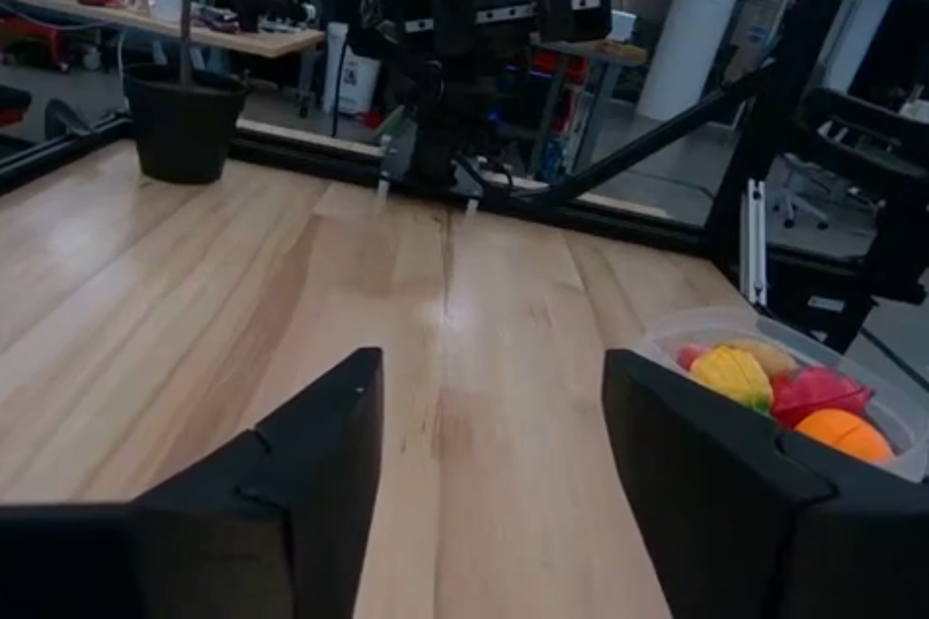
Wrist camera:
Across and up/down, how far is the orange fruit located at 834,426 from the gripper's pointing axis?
right by 9.2 in, then down by 6.5 in
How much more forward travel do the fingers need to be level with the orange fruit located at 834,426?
about 9.3 in
